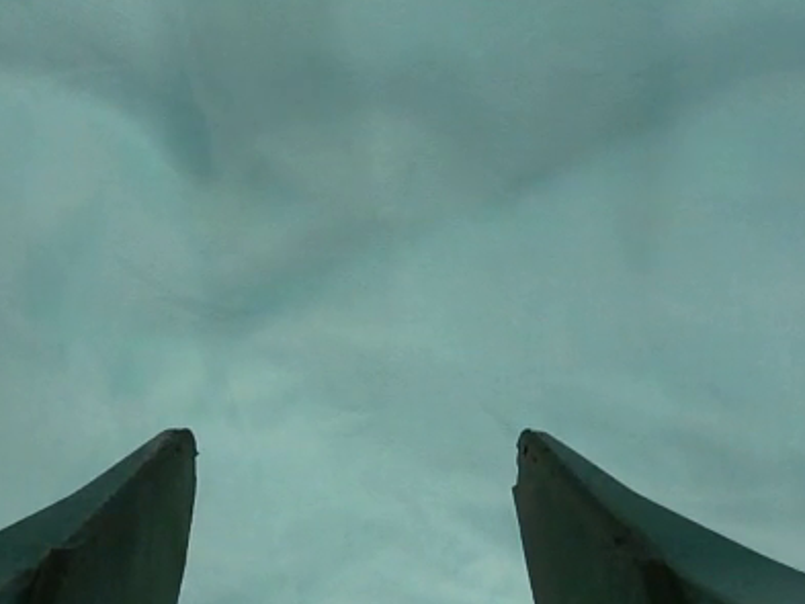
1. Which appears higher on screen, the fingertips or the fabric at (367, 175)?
The fabric at (367, 175).
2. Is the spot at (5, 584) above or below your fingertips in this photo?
Below.
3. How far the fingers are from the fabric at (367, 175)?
Roughly 9.8 cm.
